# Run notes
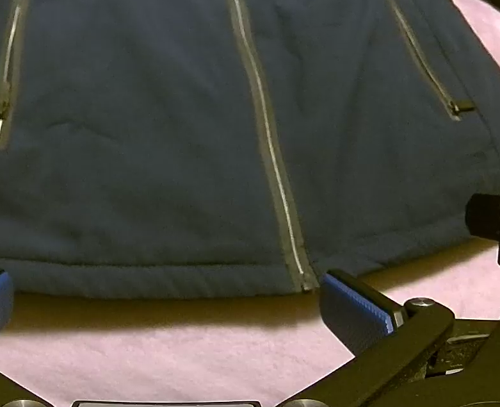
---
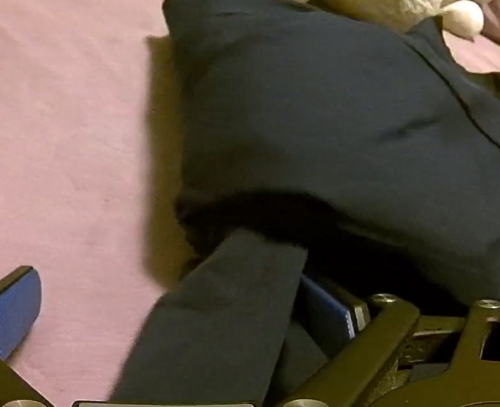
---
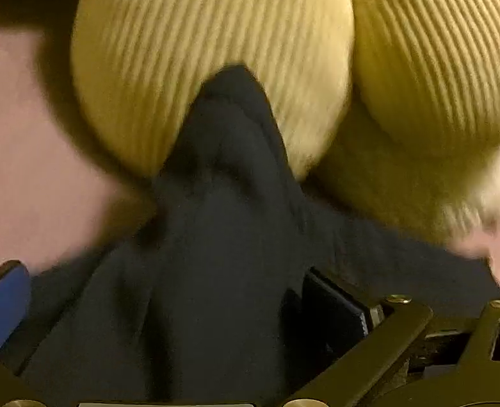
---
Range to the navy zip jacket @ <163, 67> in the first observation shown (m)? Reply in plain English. Measured from the camera, the navy zip jacket @ <163, 67> in the first observation shown is 0.325m away.
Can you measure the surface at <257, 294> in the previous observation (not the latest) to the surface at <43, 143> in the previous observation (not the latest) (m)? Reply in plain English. A string stretched from the surface at <257, 294> in the previous observation (not the latest) to the surface at <43, 143> in the previous observation (not the latest) would measure 0.132m.
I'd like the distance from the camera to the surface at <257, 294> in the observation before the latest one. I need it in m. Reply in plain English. The surface at <257, 294> in the observation before the latest one has a depth from the camera of 0.139m.
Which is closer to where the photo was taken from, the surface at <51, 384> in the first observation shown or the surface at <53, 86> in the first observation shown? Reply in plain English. Comparing the surface at <51, 384> in the first observation shown and the surface at <53, 86> in the first observation shown, the smaller distance from the camera belongs to the surface at <51, 384> in the first observation shown.
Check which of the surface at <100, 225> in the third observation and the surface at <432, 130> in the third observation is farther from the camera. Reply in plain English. For the surface at <100, 225> in the third observation versus the surface at <432, 130> in the third observation, the deeper object is the surface at <432, 130> in the third observation.
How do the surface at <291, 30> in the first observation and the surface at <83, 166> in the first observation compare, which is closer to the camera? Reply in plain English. In the depth comparison of the surface at <291, 30> in the first observation and the surface at <83, 166> in the first observation, the closer one is the surface at <83, 166> in the first observation.
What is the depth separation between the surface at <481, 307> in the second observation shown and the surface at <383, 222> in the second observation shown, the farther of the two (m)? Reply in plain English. The depth gap between the surface at <481, 307> in the second observation shown and the farther surface at <383, 222> in the second observation shown is 0.052m.
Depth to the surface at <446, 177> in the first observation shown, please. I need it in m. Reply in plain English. The range from the camera to the surface at <446, 177> in the first observation shown is 0.344m.
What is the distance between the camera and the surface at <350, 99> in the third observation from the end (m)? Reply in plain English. Measured from the camera, the surface at <350, 99> in the third observation from the end is 0.354m away.
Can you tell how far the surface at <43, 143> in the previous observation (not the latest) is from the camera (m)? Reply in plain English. Along the camera's viewing axis, the surface at <43, 143> in the previous observation (not the latest) is 0.209m out.
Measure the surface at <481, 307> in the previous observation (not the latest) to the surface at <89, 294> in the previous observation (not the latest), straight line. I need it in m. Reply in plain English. Taking depth into account, the surface at <481, 307> in the previous observation (not the latest) and the surface at <89, 294> in the previous observation (not the latest) are 0.131m apart.
